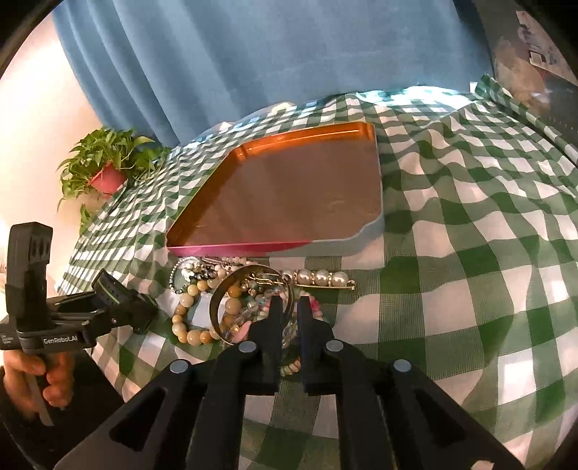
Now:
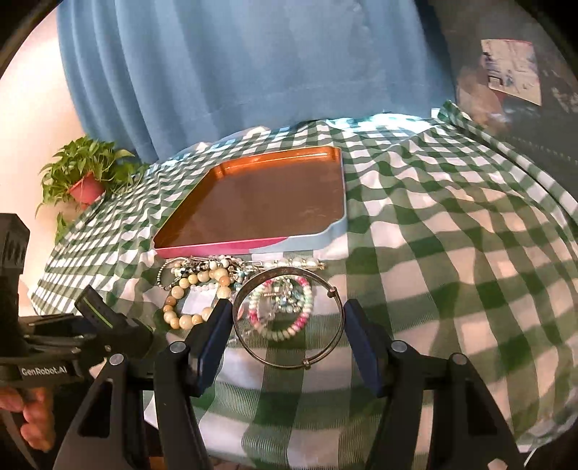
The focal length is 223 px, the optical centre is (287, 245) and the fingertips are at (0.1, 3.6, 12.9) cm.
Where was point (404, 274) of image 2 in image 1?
[449, 297]
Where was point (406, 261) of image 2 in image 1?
[454, 278]
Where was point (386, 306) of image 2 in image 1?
[424, 341]
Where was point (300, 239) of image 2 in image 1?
[326, 244]
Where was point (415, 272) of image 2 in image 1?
[464, 295]
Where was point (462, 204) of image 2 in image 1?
[516, 201]
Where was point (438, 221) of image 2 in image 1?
[491, 224]
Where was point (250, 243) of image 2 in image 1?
[268, 245]
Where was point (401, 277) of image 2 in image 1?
[446, 302]
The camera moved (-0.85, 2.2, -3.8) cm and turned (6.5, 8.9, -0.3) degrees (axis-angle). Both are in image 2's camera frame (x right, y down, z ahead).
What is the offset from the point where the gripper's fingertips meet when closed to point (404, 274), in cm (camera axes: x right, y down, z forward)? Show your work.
Match in image 1: (449, 297)
Lens distortion: too large to triangulate
Depth ≈ 14.9 cm
Right of the camera ≈ 8.7 cm
Down from the camera ≈ 2.2 cm
From the fingertips = (right, down, depth) - fingertips = (8.7, 2.2, 14.9) - (0.1, 3.6, 12.9) = (8.6, -1.4, 2.0) cm
Between the fingers? no
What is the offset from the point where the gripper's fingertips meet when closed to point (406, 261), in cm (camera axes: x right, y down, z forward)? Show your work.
Match in image 1: (454, 278)
Lens distortion: too large to triangulate
Depth ≈ 15.7 cm
Right of the camera ≈ 9.3 cm
Down from the camera ≈ 1.2 cm
From the fingertips = (right, down, depth) - fingertips = (9.3, 1.2, 15.7) - (0.1, 3.6, 12.9) = (9.2, -2.4, 2.8) cm
Between the fingers? no
